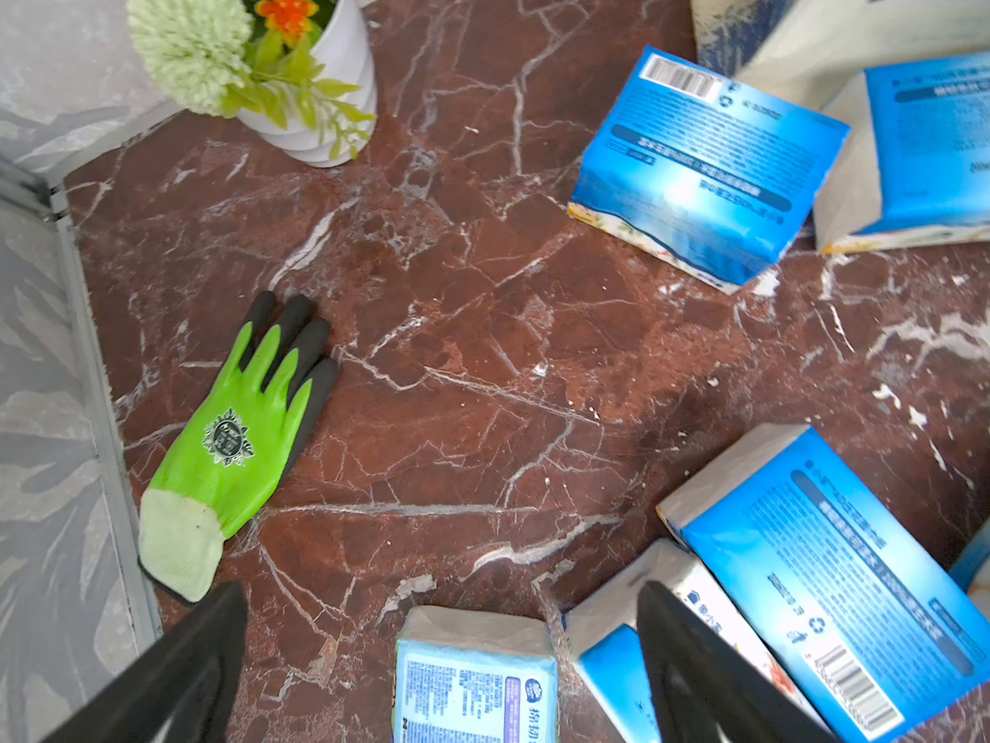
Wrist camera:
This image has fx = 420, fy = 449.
Suppose a radar at the camera lens pinged once. Would the echo off the green glove arrive after the echo off the paler blue tissue pack near column 875, row 630?
=> Yes
Splitting the image down the middle and listing items per half, on which half's list, left or right, does the green glove not appear?
=> Right
Would shifting the green glove to the right, in the camera's view, reduce its clearance from the pale-blue plastic-wrapped tissue pack near column 478, row 672?
=> Yes
From the camera's view, which way should the pale-blue plastic-wrapped tissue pack near column 478, row 672 not be slid if it is meant to get closer to the paler blue tissue pack near column 875, row 630 sideways: left or right?
=> Left
If this photo were flipped upside down, would the pale-blue plastic-wrapped tissue pack near column 478, row 672 appear above the green glove?
=> Yes
